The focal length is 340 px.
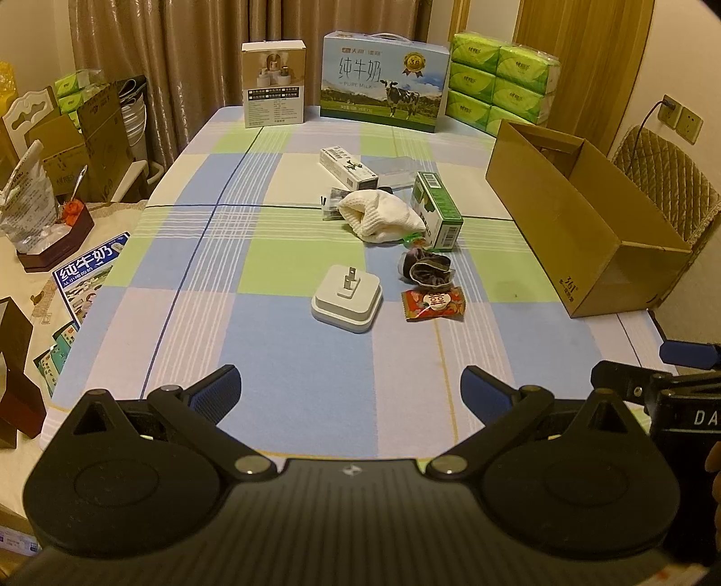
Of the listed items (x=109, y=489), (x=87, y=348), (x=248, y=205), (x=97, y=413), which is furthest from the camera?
(x=248, y=205)

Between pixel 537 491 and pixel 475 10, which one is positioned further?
pixel 475 10

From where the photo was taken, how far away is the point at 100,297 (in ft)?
1.099

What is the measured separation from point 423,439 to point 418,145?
0.586 metres

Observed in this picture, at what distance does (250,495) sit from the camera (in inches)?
1.98

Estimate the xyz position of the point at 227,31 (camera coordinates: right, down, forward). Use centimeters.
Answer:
(-56.9, -116.6, 113.8)

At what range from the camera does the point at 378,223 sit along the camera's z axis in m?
0.408

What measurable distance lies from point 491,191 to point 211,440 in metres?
0.607

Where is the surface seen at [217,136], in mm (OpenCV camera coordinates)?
(-287, -320, 630)

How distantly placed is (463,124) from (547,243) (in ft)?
1.714

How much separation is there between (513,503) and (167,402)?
3.49 inches

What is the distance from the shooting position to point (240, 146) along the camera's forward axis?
59.9 cm

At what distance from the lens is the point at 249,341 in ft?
1.050

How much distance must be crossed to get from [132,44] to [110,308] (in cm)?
162.4

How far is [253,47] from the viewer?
545mm

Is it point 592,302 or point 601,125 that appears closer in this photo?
point 592,302

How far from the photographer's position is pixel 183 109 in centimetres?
137.4

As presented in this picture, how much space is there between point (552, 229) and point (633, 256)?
0.129 meters

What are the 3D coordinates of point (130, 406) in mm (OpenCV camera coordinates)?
(-65, 35, 79)

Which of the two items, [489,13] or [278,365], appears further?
[489,13]

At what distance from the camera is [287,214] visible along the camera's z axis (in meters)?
0.466

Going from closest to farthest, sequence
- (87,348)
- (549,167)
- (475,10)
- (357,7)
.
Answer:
(87,348) < (549,167) < (475,10) < (357,7)

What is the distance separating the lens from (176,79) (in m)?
1.243
